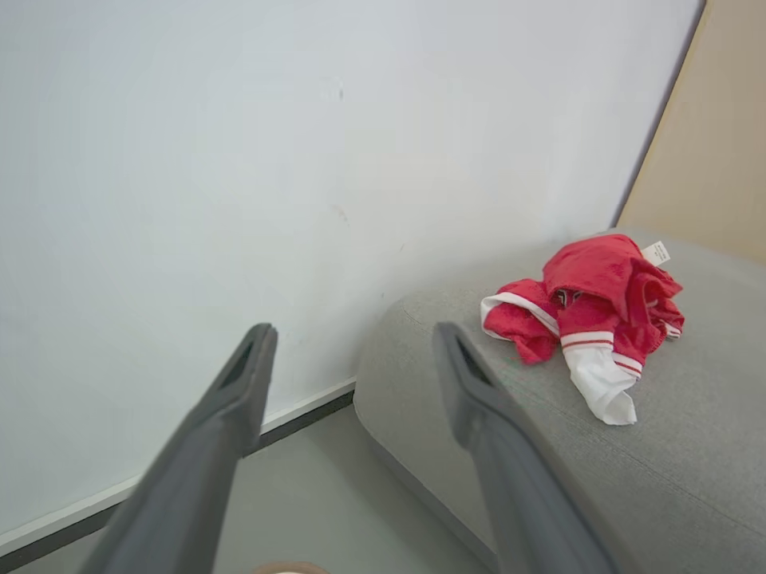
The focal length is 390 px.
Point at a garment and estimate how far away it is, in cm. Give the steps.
Pixel: (598, 308)
Edges: (563, 355), (641, 252)
Size in pixels = sqrt((641 - 563)^2 + (355 - 252)^2) = 129 px
Actual size: about 13.9 cm
Depth = focal length * actual size / size in pixels = 390 * 13.9 / 129 = 42.0 cm
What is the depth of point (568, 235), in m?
1.30
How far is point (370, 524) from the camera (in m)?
0.63
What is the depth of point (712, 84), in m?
1.15
